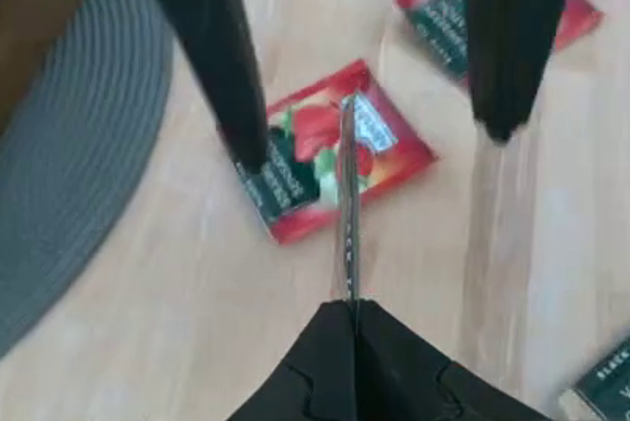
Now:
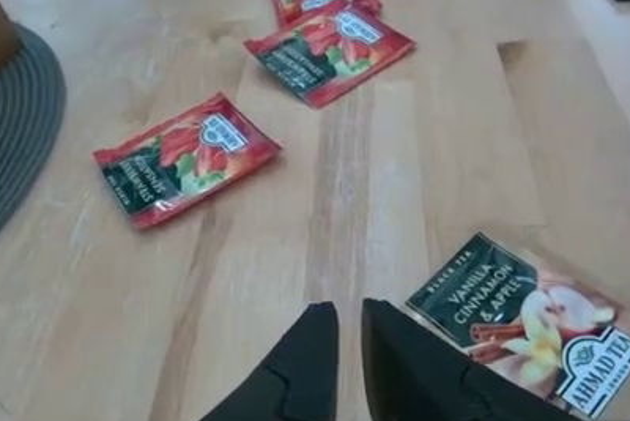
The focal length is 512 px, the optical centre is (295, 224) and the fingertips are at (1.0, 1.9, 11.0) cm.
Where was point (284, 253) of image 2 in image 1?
[436, 294]
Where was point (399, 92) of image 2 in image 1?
[576, 88]
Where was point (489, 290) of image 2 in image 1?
out of view
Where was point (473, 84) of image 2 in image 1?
out of view
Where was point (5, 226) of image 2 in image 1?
[127, 207]
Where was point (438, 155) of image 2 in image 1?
[618, 190]
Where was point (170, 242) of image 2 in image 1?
[310, 261]
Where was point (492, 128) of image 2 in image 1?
out of view
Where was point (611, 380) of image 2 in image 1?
out of view
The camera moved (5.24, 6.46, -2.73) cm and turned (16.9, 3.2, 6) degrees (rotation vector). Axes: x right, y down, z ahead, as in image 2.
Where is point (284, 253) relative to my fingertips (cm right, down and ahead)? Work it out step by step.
Match in image 1: (436, 294)
Lens distortion: small
Without the rotation = (436, 294) rotated by (-16.9, -3.2, -6) degrees = (431, 441)
Parallax in y = 441 - 253 = 188 px
Pixels from centre = 441 - 224 = 217 px
Depth = (focal length × move down - pixels from centre × move ahead) / parallax = (512 × 6.46 - 217 × (-2.73)) / 188 = (3307.52 - (-592.41)) / 188 = 3899.93 / 188 = 20.7 cm
Right of the camera = (x - centre x) × depth / focal length = (284 - 295) × 20.7 / 512 = -0.4 cm
Down from the camera = (y - centre y) × depth / focal length = (253 - 224) × 20.7 / 512 = 1.2 cm
Offset = (right, down, depth) - fingertips = (-0.4, 1.2, 20.7) - (1.0, 1.9, 11.0) = (-1.4, -0.7, 9.7) cm
Between the fingers? no
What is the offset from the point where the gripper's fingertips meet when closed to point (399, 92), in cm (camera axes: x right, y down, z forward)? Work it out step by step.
Match in image 1: (576, 88)
Lens distortion: small
Without the rotation = (576, 88) rotated by (-16.9, -3.2, -6) degrees = (523, 218)
Parallax in y = 218 - 92 = 126 px
Pixels from centre = 218 - 224 = -6 px
Depth = (focal length × move down - pixels from centre × move ahead) / parallax = (512 × 6.46 - (-6) × (-2.73)) / 126 = (3307.52 - 16.38) / 126 = 3291.14 / 126 = 26.1 cm
Right of the camera = (x - centre x) × depth / focal length = (399 - 295) × 26.1 / 512 = 5.3 cm
Down from the camera = (y - centre y) × depth / focal length = (92 - 224) × 26.1 / 512 = -6.7 cm
Offset = (right, down, depth) - fingertips = (5.3, -6.7, 26.1) - (1.0, 1.9, 11.0) = (4.3, -8.6, 15.1) cm
Between the fingers? no
